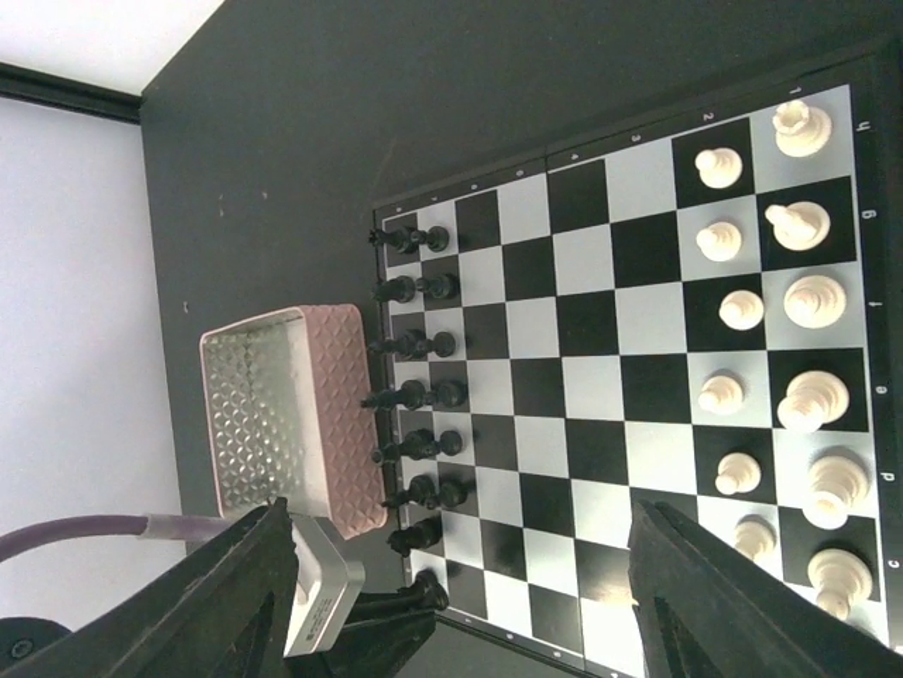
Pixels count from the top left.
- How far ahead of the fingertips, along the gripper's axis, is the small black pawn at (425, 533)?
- 19.2 centimetres
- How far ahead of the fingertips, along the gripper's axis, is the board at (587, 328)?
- 17.9 centimetres
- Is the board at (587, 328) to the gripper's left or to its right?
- right
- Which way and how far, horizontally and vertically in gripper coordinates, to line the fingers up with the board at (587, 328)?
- 6.4 centimetres to the right; 4.3 centimetres down
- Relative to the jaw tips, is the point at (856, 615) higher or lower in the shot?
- lower
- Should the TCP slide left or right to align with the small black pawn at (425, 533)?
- left
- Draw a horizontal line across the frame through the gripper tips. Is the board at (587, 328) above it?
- yes
